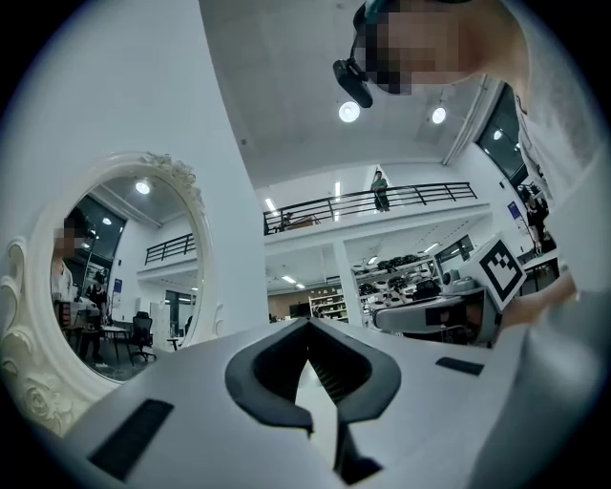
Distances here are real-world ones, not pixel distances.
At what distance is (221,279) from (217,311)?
132 mm

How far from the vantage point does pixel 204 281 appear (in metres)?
0.454

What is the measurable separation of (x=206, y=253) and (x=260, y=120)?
164.81 inches

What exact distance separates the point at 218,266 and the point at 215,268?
2.5 cm

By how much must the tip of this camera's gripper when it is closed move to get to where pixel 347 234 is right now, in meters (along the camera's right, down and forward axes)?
(0.851, -0.299, 2.797)

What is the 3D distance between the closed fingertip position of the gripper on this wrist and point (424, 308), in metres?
0.109

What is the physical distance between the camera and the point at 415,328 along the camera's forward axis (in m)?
0.113

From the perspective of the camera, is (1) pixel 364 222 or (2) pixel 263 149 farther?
(2) pixel 263 149

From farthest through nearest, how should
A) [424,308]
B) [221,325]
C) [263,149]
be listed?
[263,149] → [221,325] → [424,308]

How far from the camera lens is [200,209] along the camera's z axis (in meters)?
0.452

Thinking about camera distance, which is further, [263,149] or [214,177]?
[263,149]

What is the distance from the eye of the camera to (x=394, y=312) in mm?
135

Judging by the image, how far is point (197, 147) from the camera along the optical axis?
1.411 feet

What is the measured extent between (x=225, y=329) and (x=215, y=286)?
18.1 centimetres

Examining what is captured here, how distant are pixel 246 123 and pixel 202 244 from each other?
4.212 m

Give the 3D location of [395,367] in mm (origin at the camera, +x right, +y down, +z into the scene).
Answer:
(37, 50, 43)

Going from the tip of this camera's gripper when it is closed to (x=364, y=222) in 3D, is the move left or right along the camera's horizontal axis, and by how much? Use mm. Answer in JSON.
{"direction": "right", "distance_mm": 1212}

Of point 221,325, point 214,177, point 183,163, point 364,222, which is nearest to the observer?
point 183,163

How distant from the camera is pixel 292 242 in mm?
3090

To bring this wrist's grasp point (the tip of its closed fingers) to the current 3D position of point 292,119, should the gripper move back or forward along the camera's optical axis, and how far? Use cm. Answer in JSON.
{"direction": "forward", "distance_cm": 288.2}

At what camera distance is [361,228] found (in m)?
2.887

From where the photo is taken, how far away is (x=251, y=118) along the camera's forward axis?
2.860m

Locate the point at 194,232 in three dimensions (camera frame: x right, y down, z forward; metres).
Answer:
(-0.411, -0.051, 0.452)

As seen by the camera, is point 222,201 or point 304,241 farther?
point 304,241

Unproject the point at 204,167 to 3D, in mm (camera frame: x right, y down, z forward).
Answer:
(-423, -331, 486)

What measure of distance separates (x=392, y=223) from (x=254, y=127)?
420.8 cm

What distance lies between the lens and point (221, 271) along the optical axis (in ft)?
1.759
